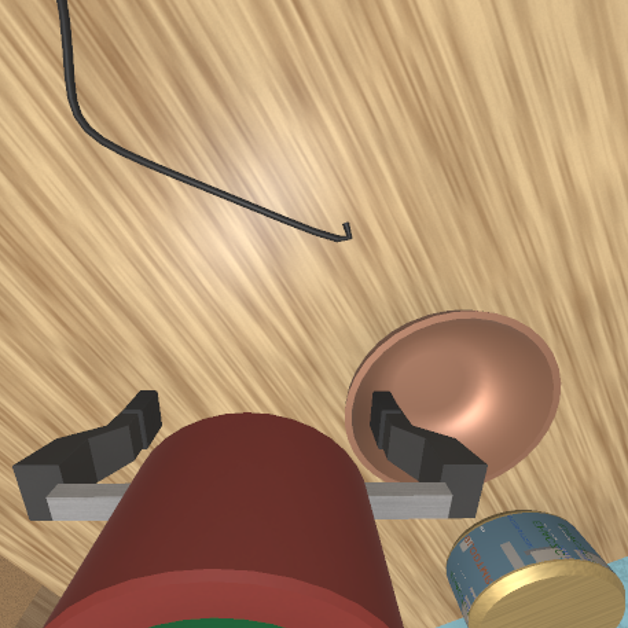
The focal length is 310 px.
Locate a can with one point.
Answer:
(533, 587)

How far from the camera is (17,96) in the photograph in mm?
106

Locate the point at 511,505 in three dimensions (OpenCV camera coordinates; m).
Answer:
(0.117, 0.115, 0.193)

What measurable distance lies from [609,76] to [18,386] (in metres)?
0.288

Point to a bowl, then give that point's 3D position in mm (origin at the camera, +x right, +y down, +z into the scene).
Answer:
(459,388), at (71, 37, 158)

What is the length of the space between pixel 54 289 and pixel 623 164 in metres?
0.247

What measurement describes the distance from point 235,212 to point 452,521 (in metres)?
0.218

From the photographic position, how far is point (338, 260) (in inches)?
5.35

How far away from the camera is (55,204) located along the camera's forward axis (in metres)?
0.119

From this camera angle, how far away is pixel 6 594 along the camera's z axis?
0.943m

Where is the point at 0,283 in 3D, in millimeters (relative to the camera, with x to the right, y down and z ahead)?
(-140, -13, 128)

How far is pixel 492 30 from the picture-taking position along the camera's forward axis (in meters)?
0.113

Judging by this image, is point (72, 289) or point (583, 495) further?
point (583, 495)

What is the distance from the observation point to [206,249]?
0.426 ft

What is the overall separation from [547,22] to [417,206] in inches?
2.88

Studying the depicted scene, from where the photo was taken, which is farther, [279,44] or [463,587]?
[463,587]

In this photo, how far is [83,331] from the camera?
0.138m

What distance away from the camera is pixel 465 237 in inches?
5.39
